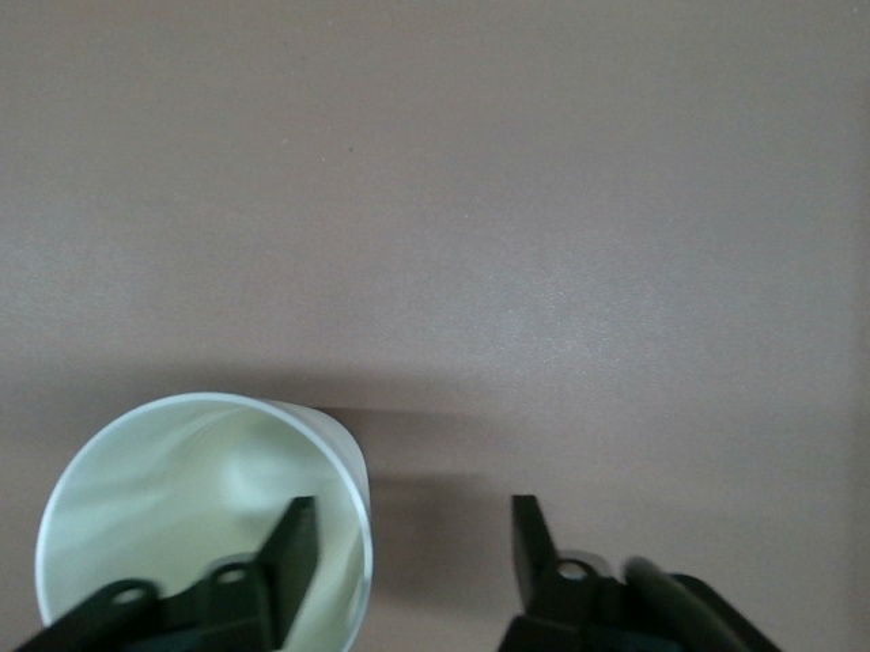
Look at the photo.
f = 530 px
Question: From fingertips to the white cup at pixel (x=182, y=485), what's the distance in inches?
Answer: 3 inches

